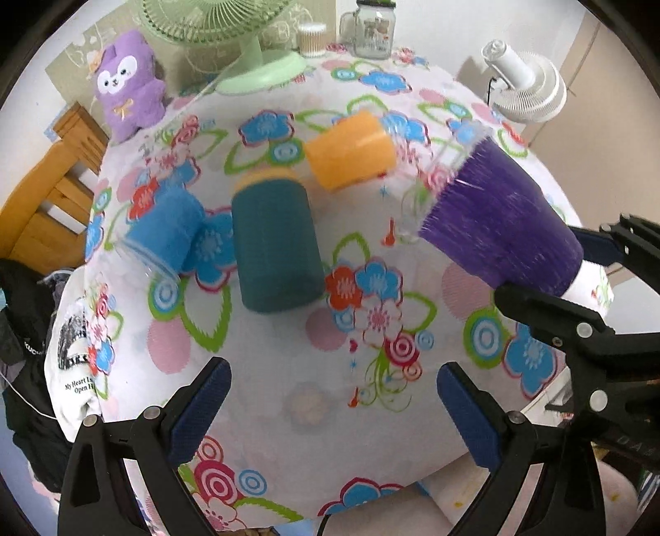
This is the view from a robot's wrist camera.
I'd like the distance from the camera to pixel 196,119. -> Around 30.2 cm.
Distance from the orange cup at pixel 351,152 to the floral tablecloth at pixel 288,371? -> Best guess: 19.6 cm.
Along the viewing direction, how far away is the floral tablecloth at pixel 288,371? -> Maybe 20.2 cm.
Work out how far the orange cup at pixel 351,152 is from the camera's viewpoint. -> Its depth is about 20.0 cm.
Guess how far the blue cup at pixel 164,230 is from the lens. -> Around 18.2 cm.
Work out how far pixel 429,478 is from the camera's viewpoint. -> Depth: 17.0 cm.
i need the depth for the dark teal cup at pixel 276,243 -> About 17.7 cm from the camera.
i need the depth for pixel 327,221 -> About 23.9 cm from the camera.
